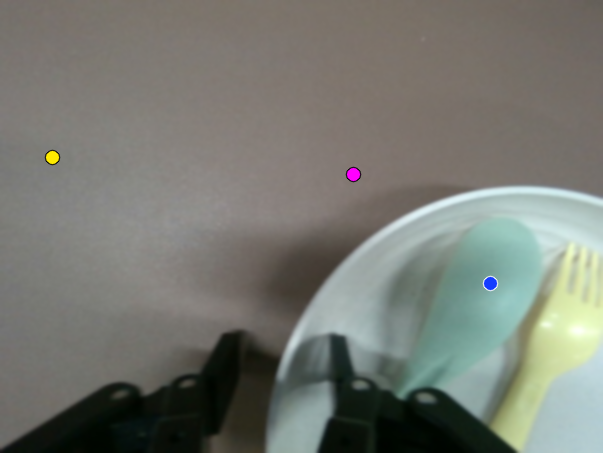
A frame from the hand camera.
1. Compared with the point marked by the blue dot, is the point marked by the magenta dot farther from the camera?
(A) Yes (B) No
(A)
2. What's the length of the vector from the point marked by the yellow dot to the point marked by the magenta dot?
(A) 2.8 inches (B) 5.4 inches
(B)
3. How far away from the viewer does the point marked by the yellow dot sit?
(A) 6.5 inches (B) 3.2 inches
(A)
